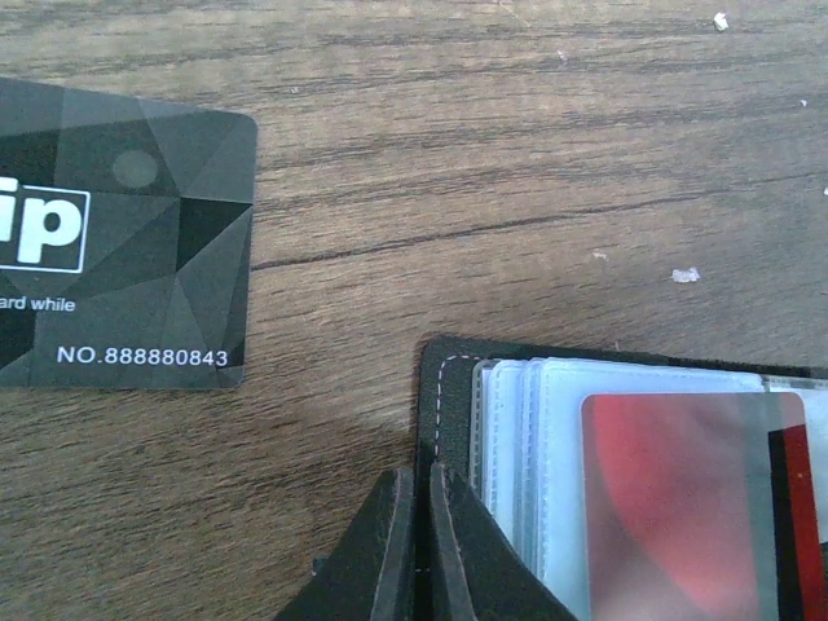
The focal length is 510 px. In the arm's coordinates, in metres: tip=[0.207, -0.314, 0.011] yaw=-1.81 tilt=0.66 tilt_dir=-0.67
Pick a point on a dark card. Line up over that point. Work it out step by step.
Dark card: at (127, 193)
Going straight down, the gripper lands at: (417, 496)
Gap right in the image ≈ -0.055 m
Gap up in the image ≈ 0.056 m
Image right, in the arm's axes = (cos(yaw), sin(yaw)) = (cos(-1.81), sin(-1.81)) = (-0.237, -0.972)
Image up, in the arm's axes = (-sin(yaw), cos(yaw)) = (0.972, -0.237)
Move = gap right × image right + gap up × image up = -0.055 × (-0.237, -0.972) + 0.056 × (0.972, -0.237) = (0.067, 0.040) m
Goal = tip + move = (0.207, -0.314) + (0.067, 0.040) = (0.274, -0.274) m
Distance to move = √(0.067² + 0.040²) = 0.078 m
Lined up to begin with (within 0.02 m)? 0.078 ≥ 0.02, so no
